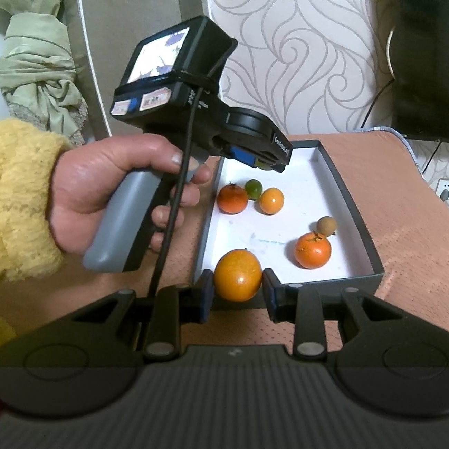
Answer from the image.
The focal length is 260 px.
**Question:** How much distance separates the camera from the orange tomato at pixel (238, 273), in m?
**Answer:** 0.132

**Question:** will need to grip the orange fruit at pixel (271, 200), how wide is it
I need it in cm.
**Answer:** 3.5

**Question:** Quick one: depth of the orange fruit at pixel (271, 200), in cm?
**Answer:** 32.6

